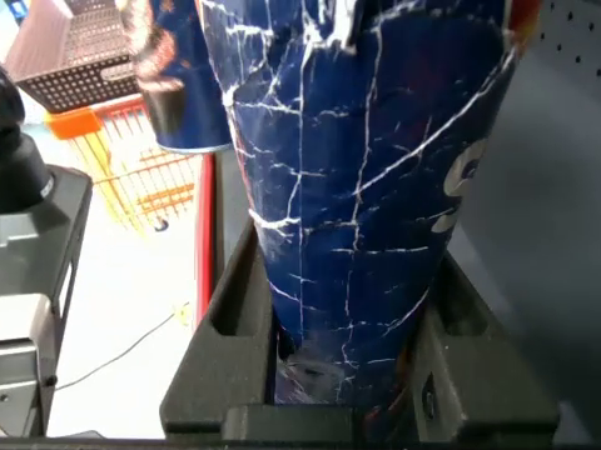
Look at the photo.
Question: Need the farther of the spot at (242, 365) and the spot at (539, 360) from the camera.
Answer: the spot at (539, 360)

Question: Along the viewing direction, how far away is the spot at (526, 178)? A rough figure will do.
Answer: 0.27 m

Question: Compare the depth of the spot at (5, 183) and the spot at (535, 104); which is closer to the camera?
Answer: the spot at (535, 104)

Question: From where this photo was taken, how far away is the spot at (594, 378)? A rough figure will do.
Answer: 0.18 m

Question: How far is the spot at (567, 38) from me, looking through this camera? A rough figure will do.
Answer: 0.34 m

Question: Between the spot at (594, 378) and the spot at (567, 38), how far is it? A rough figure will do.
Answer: 0.30 m

